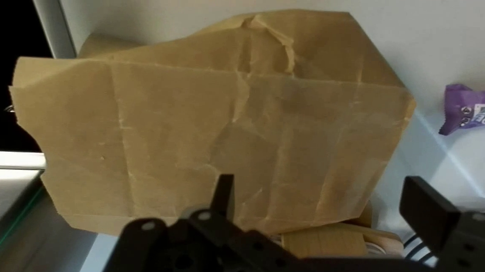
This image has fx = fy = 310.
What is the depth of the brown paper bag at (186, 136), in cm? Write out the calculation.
True size ~ 24.0 cm
Edge pixels: (47, 162), (411, 96)
Size in pixels = sqrt((411 - 47)**2 + (162 - 96)**2) = 370 px
Depth = focal length * true size / size in pixels = 310 * 24.0 / 370 = 20.1 cm
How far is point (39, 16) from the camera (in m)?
0.239
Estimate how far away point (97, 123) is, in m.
0.195
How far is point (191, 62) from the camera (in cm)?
18.0
